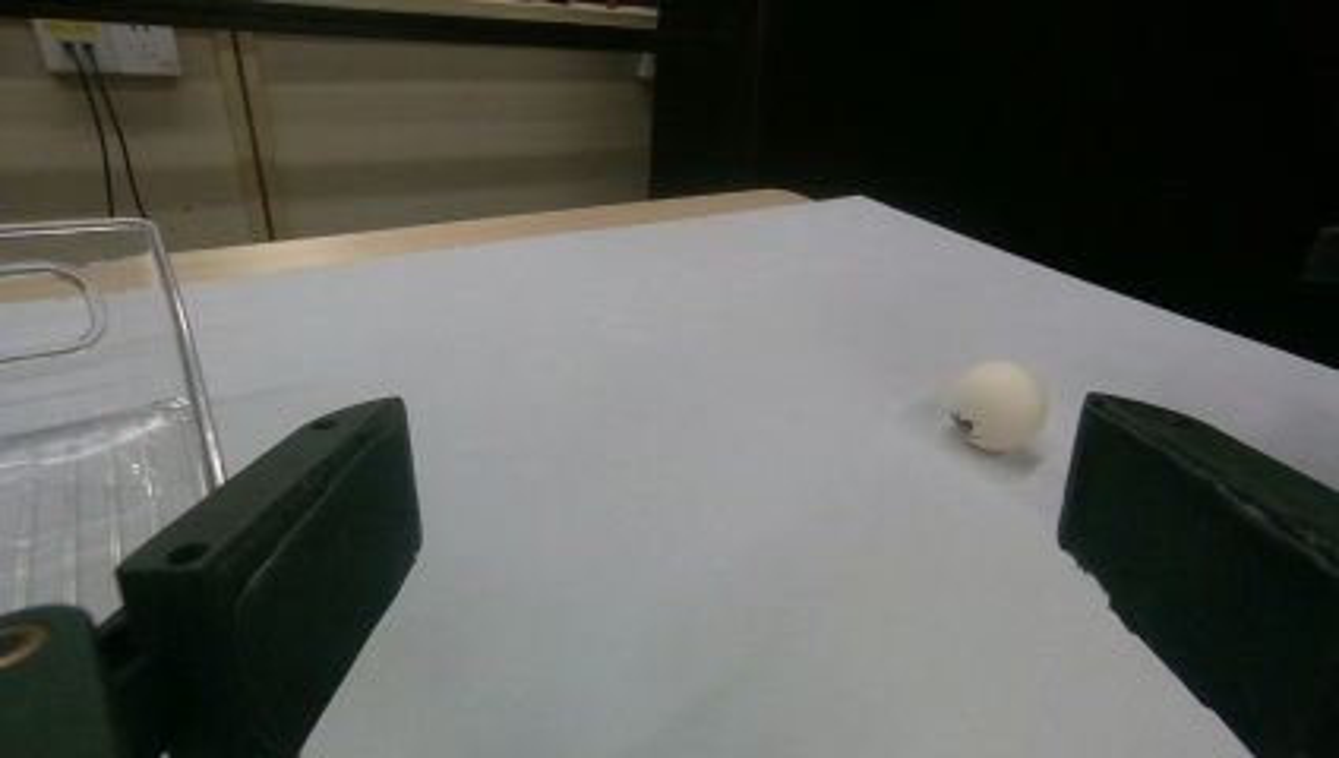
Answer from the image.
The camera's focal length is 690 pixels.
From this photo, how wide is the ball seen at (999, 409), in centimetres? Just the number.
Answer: 3.8
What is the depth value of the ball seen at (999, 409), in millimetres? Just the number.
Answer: 287
